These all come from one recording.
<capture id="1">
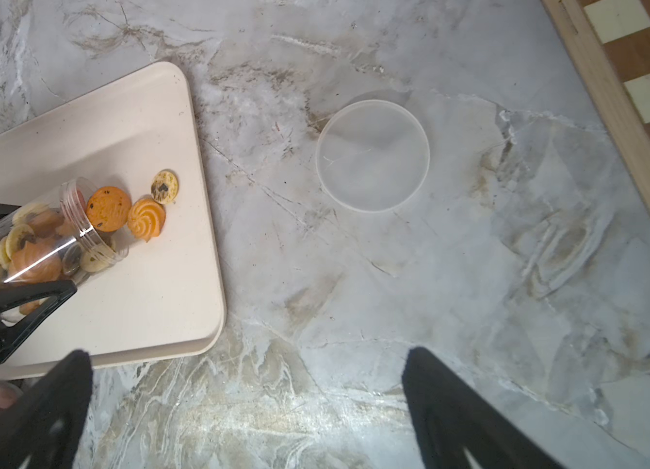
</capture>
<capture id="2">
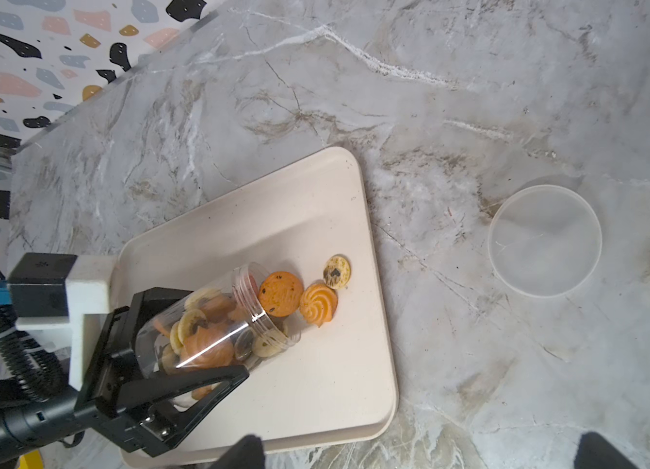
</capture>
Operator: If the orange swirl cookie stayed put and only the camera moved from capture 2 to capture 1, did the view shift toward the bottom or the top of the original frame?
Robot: The bottom.
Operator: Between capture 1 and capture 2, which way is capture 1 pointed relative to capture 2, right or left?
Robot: Right.
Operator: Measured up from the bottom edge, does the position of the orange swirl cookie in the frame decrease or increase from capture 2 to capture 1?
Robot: Increase.
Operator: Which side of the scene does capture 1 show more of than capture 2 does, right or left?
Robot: Right.
